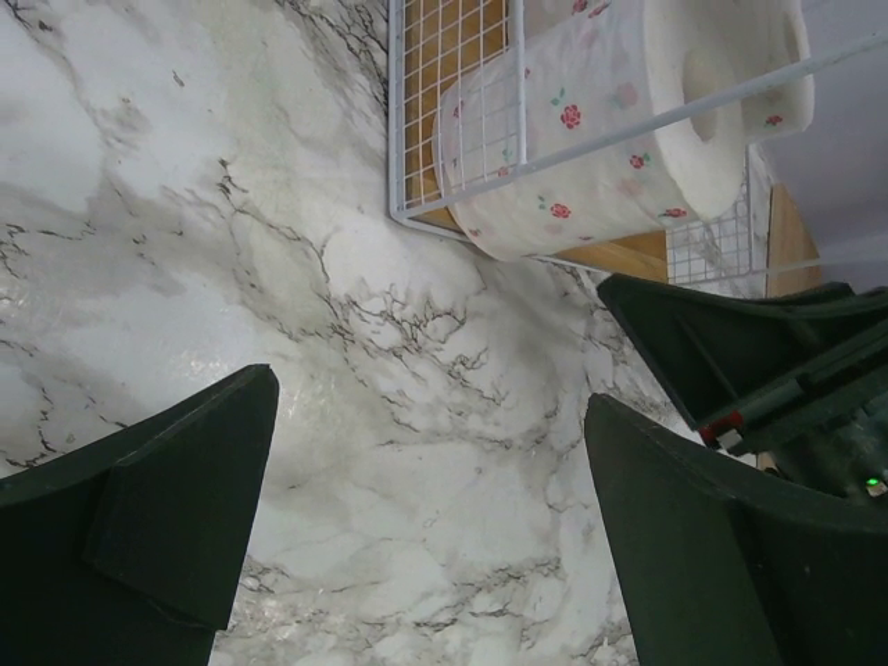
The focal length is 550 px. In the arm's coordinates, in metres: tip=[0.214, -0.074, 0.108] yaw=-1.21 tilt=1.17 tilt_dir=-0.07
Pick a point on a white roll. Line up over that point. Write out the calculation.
White roll: at (627, 61)
Going straight down, the gripper lands at: (260, 406)
Error right in the picture ≈ 0.076 m
Error up in the picture ≈ 0.124 m
Picture right, in the arm's axes = (cos(yaw), sin(yaw)) = (cos(-1.21), sin(-1.21)) = (0.353, -0.936)
Picture up, in the arm's axes = (-sin(yaw), cos(yaw)) = (0.936, 0.353)
Move = error right · picture right + error up · picture up = 0.076 · (0.353, -0.936) + 0.124 · (0.936, 0.353) = (0.143, -0.027) m
Goal = tip + move = (0.214, -0.074) + (0.143, -0.027) = (0.357, -0.101) m
Distance to move = √(0.143² + (-0.027)²) = 0.146 m
Already lined up (within 0.02 m)? 0.146 ≥ 0.02, so no
